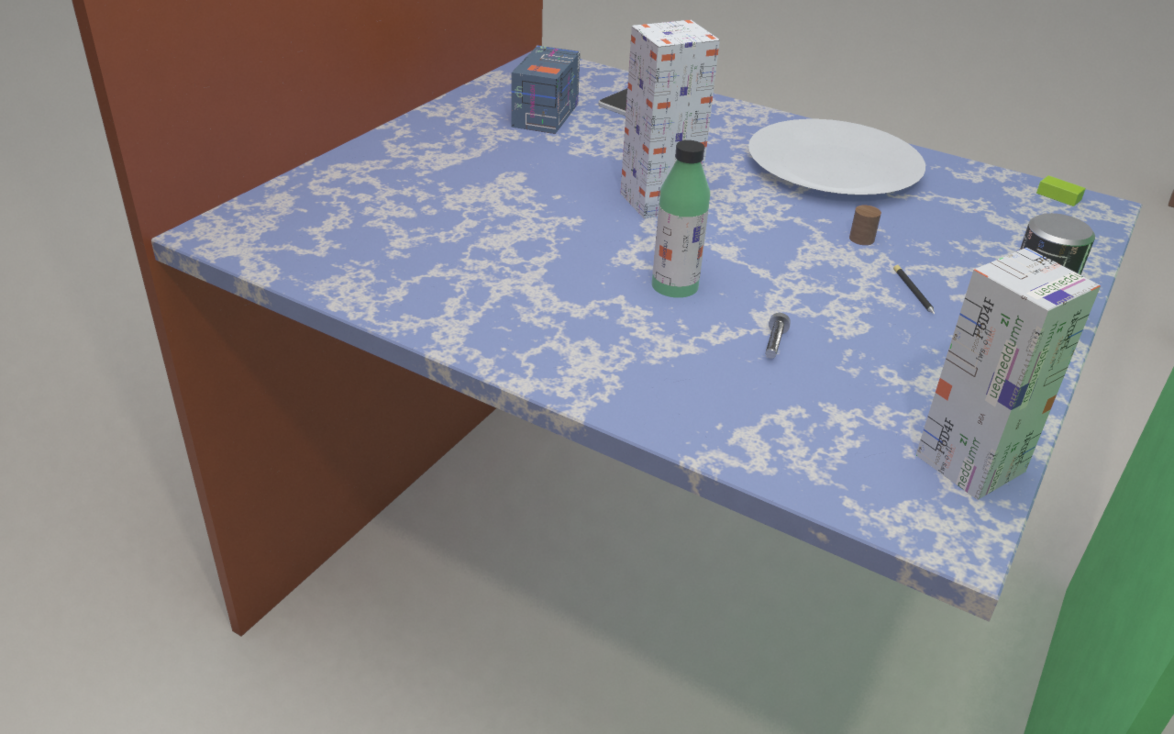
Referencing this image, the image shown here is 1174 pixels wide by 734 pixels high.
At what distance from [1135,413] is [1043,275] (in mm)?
1599

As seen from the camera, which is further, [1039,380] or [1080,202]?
[1080,202]

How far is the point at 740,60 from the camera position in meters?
3.833

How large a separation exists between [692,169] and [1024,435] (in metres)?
0.421

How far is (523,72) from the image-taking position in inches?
57.14

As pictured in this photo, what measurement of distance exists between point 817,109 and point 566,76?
2199 mm

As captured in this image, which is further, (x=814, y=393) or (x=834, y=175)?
(x=834, y=175)

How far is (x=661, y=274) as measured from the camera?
1139mm

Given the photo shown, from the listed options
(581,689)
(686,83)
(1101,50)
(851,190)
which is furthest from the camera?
(1101,50)

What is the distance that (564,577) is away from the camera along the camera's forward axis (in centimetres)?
175.0

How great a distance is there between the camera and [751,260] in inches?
48.13

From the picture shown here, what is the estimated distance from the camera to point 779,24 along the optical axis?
4.191 meters

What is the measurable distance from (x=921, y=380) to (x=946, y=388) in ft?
0.506

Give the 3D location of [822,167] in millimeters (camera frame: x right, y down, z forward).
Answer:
(330, -280, 1429)

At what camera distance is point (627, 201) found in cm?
132.8

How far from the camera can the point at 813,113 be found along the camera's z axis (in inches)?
135.75

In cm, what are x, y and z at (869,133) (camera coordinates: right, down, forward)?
(41.4, -34.3, 149.7)
